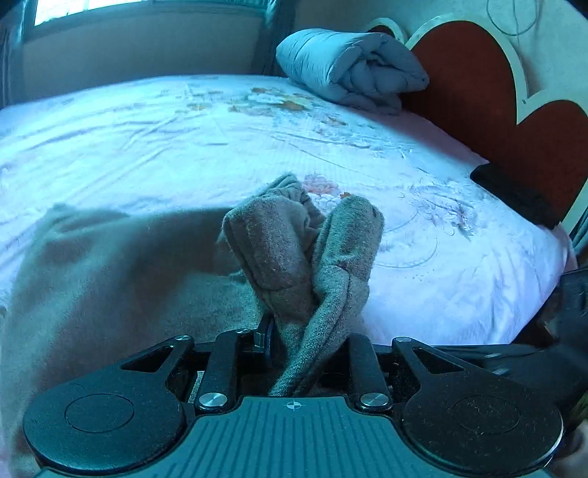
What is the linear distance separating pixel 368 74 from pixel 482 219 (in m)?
0.700

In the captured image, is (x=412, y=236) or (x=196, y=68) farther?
(x=196, y=68)

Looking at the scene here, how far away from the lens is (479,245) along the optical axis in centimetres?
40.3

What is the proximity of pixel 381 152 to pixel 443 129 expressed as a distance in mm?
624

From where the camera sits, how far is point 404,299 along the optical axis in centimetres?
27.6

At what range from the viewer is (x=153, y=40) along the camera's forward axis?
1.057 m

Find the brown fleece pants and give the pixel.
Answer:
(121, 279)

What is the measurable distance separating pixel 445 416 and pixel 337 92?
1.037 m

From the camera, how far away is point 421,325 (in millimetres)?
254

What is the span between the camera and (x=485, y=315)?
0.289 m

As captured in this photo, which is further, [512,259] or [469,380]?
[512,259]

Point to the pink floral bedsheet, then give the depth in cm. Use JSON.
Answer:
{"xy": [184, 140], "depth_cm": 45.1}

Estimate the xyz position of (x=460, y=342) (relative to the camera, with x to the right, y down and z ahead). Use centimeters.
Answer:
(18.8, 9.8, 25.2)

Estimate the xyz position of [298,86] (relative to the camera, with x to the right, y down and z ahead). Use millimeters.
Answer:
(31, -731, 1035)

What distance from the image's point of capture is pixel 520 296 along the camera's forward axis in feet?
1.110

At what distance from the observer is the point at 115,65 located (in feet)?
3.389

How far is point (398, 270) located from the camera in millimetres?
309

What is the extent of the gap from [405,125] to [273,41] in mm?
1070

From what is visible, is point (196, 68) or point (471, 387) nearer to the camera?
point (471, 387)
